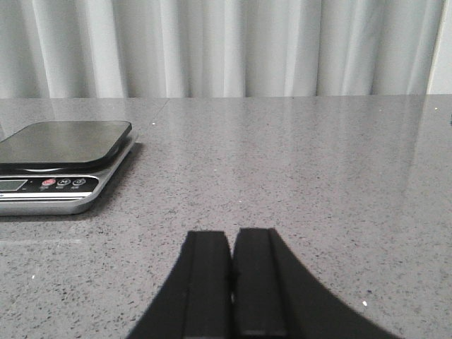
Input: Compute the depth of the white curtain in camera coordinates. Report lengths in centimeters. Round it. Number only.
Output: 75
